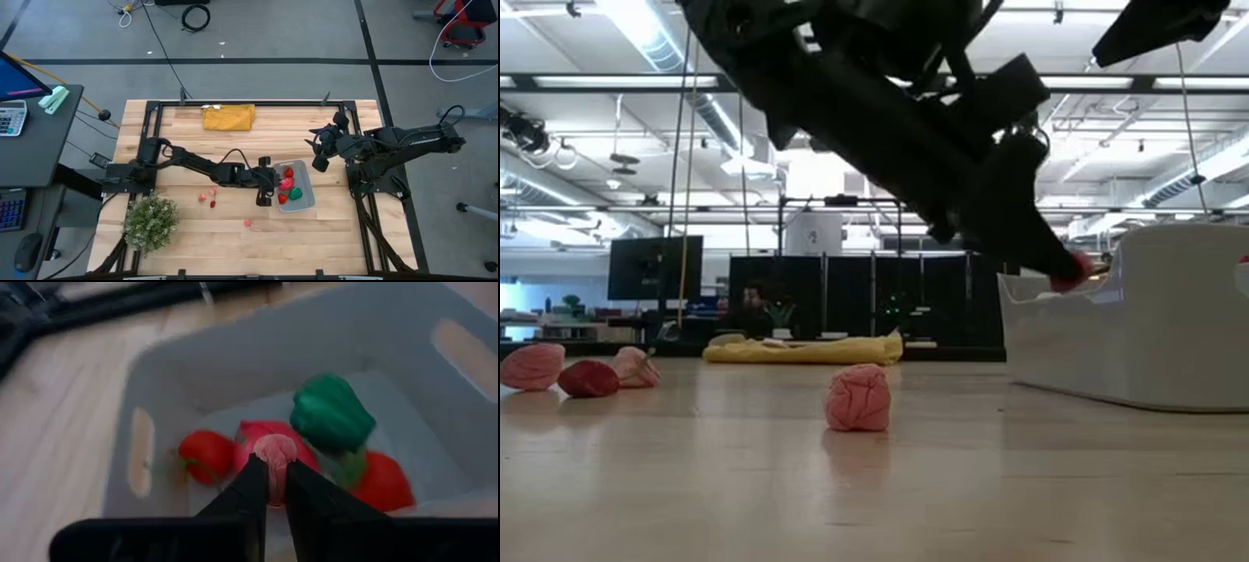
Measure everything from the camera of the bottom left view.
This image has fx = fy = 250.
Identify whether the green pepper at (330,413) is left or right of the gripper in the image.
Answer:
Pretty sure it's right.
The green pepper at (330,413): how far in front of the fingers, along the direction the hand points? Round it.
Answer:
Still 5 centimeters.
